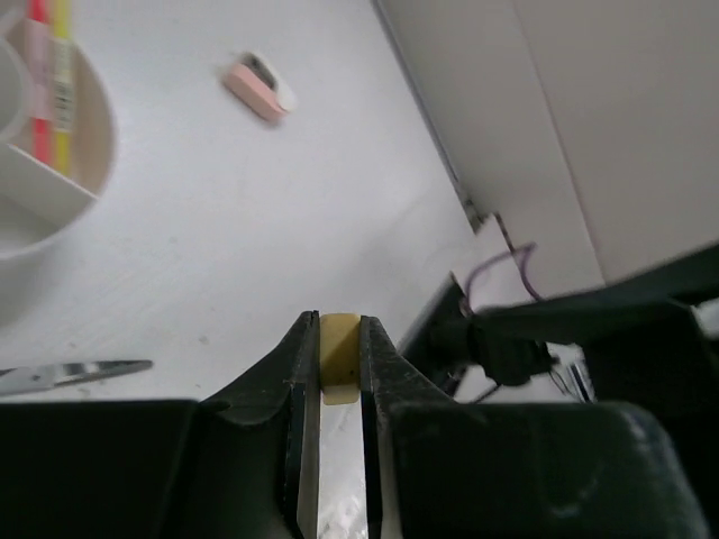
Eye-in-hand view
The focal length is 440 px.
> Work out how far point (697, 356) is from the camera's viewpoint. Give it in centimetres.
17.5
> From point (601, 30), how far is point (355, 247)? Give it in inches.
16.9
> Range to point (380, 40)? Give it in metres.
0.608
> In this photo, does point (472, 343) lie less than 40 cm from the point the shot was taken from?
nope
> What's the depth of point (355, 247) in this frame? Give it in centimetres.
50.7
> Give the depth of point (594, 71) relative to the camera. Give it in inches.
23.2
